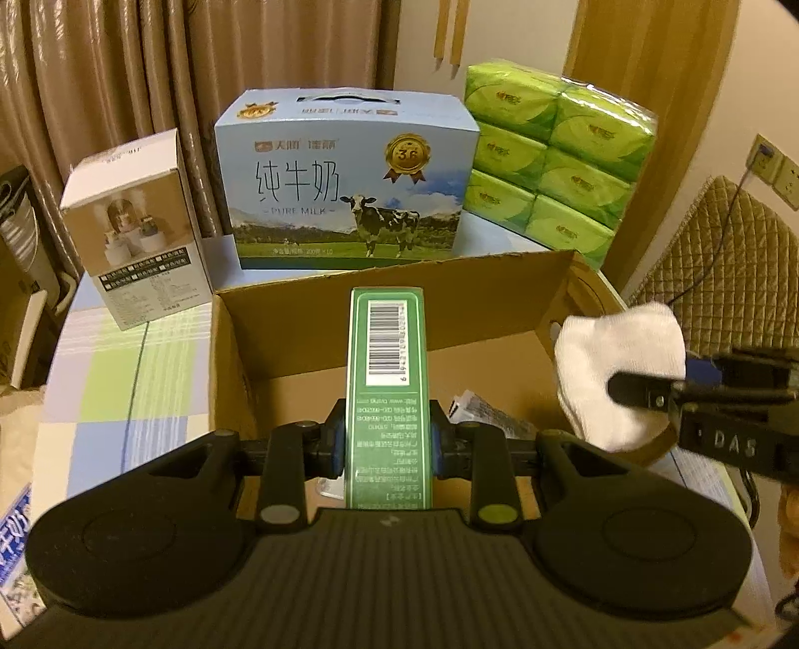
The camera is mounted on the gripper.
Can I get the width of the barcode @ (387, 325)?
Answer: 14 mm.
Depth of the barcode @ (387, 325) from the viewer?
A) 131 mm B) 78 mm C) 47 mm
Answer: A)
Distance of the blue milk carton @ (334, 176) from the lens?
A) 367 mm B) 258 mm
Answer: A)
